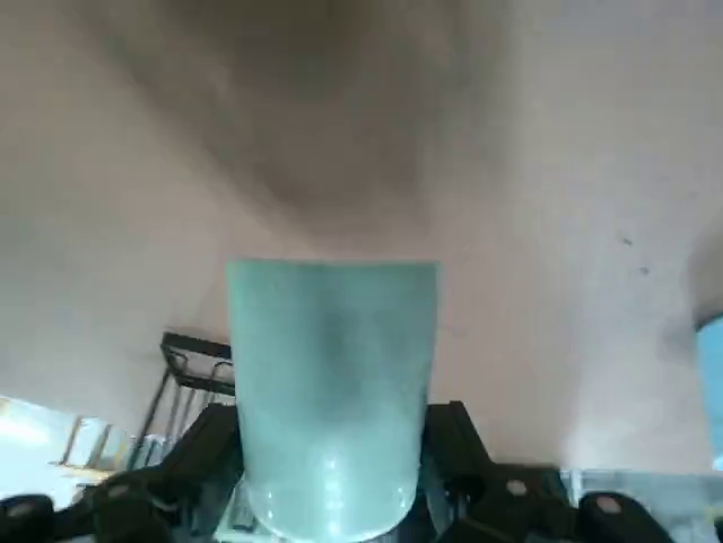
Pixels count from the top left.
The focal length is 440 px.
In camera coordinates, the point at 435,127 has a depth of 183mm.
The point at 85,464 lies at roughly 2408mm from the camera.
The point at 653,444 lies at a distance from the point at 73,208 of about 629mm.
